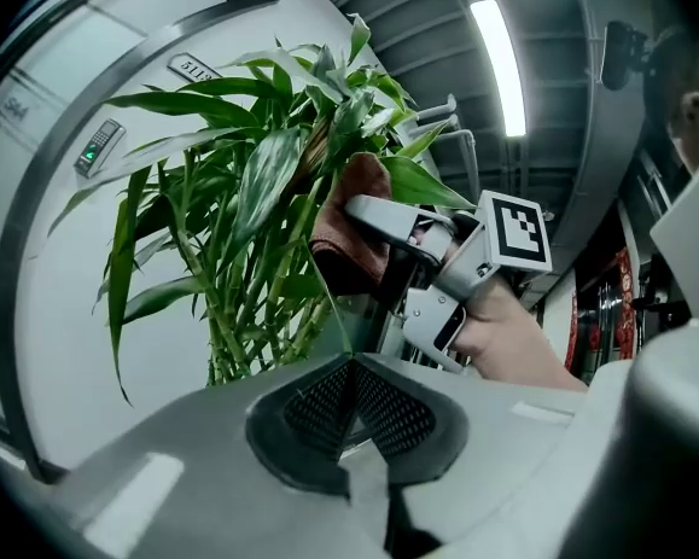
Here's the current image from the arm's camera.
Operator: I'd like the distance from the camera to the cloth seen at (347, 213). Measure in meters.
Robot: 0.170 m.
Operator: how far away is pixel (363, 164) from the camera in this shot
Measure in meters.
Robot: 0.162 m.
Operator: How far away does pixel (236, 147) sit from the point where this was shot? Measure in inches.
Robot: 9.3 in.
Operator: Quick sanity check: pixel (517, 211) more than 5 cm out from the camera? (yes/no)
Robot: Yes.
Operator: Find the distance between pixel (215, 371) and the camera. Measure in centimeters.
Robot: 26.4 cm.
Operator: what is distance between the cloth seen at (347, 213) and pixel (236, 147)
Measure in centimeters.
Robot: 25.7 cm.
